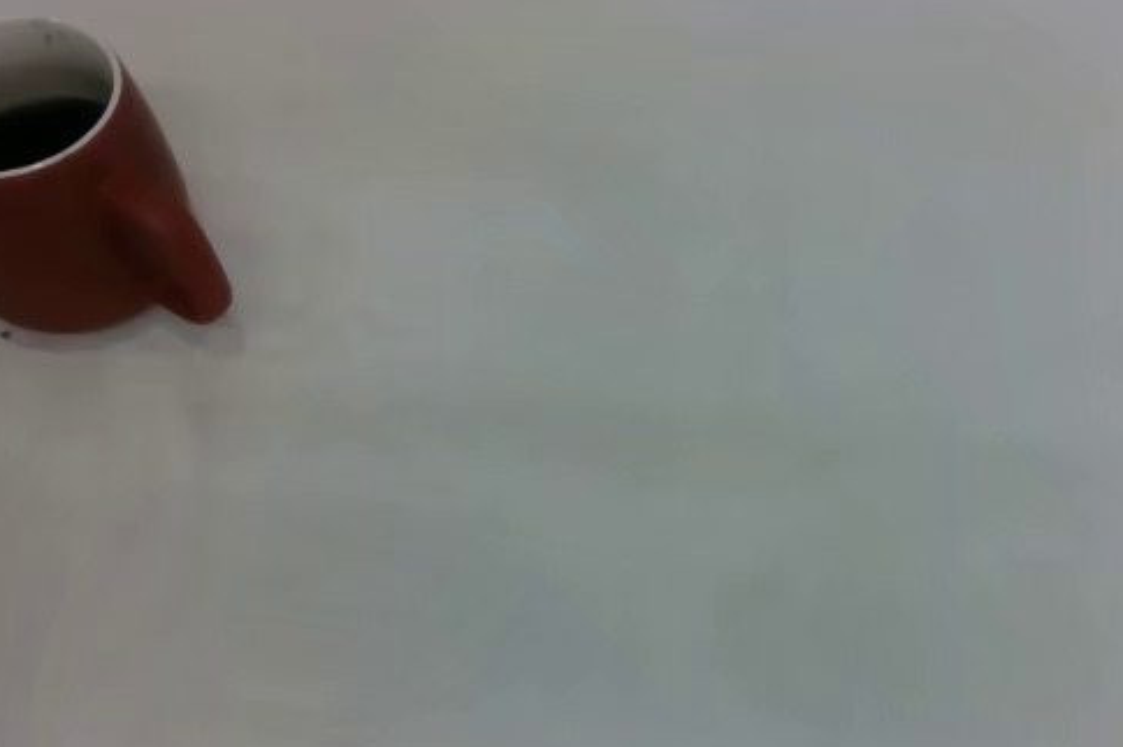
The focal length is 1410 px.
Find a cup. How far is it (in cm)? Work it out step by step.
Location: (56, 200)
Opposite edges: (90, 38), (90, 330)
Size in pixels = 330 − 38 = 292 px
True size ≈ 10.9 cm
Distance = focal length × true size ÷ size in pixels = 1410 × 10.9 ÷ 292 = 52.6 cm
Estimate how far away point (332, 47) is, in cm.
64.1
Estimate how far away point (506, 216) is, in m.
0.605
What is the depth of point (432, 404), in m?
0.561
